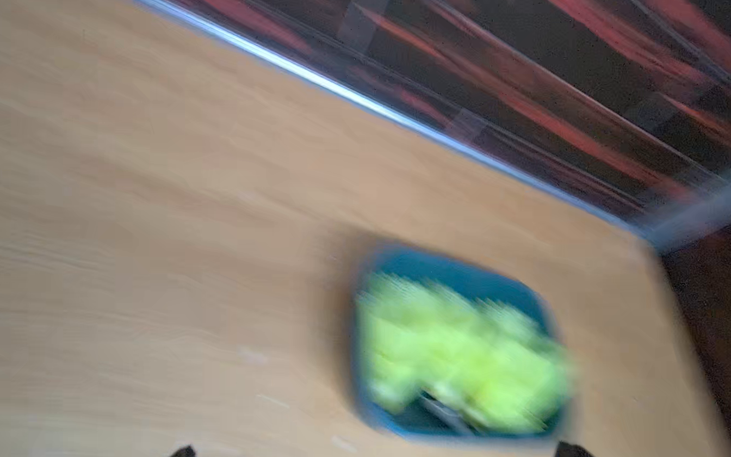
Relative to the camera, the full box @ (452, 271) sits at a depth of 39.5 centimetres.
Relative to the camera, point (441, 285) is deeper than point (493, 402) by 6.2 centimetres.
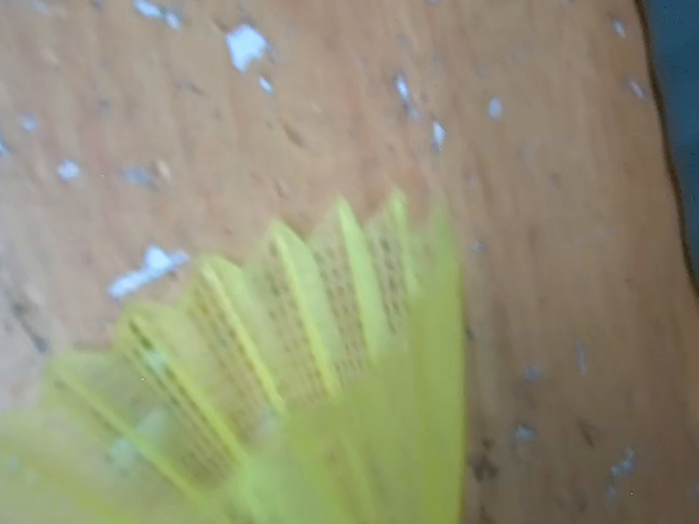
Relative to the camera, point (536, 13) sits at a depth of 11.2 centimetres.
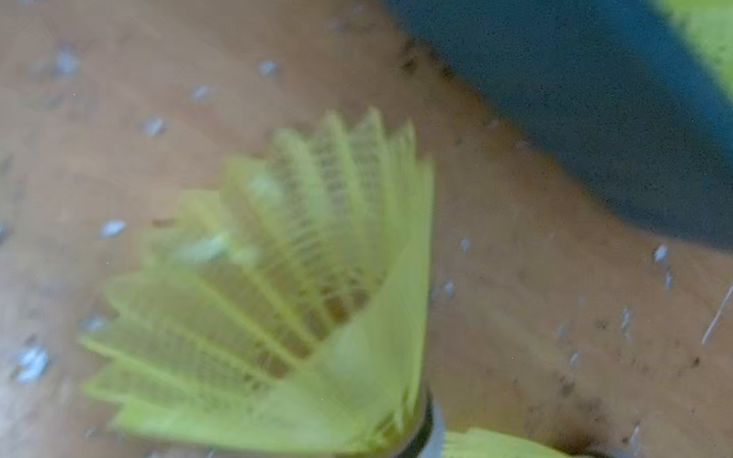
Relative to the camera, point (16, 318) sits at a depth of 9.1 centimetres.
